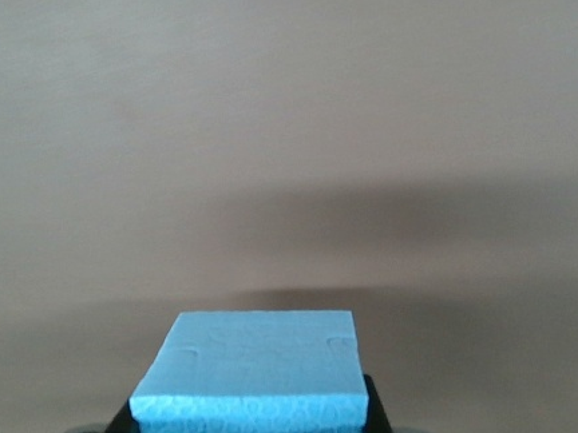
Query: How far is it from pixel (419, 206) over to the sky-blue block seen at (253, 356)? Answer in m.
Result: Looks like 0.125 m.
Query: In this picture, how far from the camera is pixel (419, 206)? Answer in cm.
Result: It's about 24.0 cm away.
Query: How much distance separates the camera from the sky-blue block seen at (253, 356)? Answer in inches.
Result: About 5.8 in from the camera.
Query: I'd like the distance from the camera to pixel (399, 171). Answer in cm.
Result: Depth: 23.7 cm.
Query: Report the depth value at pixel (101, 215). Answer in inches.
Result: Approximately 9.4 in.
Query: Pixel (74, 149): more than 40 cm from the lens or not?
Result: no
